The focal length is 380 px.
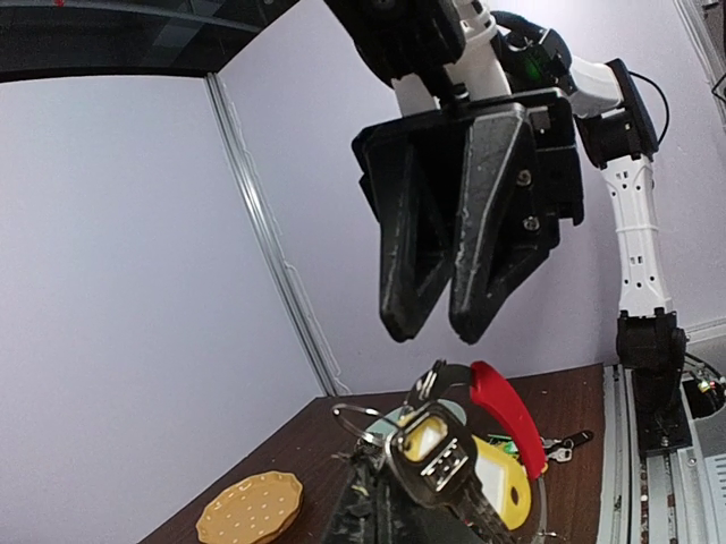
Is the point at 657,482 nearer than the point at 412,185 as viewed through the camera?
No

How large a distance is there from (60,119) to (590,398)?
3.677 ft

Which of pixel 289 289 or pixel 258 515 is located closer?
pixel 258 515

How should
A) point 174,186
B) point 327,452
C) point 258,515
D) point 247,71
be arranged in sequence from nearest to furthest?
point 258,515 < point 327,452 < point 174,186 < point 247,71

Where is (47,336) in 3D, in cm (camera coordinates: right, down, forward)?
(-57.0, 9.2, 49.2)

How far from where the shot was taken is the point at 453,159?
148mm

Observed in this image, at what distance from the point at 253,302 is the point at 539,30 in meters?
0.83

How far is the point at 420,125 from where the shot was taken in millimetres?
145

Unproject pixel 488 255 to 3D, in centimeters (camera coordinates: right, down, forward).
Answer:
(3.4, -0.8, 11.0)

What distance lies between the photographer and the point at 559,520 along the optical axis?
0.33m

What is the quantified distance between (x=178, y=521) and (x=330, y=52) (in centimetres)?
98.9

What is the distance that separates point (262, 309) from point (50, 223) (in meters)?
0.54

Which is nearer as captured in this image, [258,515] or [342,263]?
[258,515]

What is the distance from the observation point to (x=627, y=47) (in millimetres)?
444

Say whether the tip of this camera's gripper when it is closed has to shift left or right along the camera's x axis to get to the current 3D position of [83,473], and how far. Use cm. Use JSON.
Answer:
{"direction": "left", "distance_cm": 50.7}

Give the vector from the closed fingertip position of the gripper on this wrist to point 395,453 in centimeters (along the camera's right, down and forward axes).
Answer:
(0.4, -1.5, -1.6)

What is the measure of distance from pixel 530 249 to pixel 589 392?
1.682 ft

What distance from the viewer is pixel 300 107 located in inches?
31.29

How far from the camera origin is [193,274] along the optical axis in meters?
0.78

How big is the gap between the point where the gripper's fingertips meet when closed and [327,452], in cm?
64.1

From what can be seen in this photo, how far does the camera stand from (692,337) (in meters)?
0.50

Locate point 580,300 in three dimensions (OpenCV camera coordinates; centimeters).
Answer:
(35.9, 3.0, 60.0)

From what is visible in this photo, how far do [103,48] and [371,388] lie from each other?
2.98 meters

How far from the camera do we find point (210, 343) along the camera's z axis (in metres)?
0.77

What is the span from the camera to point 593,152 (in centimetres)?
40.3

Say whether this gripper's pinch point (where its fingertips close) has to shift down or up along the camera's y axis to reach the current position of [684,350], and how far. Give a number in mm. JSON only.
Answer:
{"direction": "down", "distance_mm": 27}

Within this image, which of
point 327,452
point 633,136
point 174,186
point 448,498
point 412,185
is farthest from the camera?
point 174,186
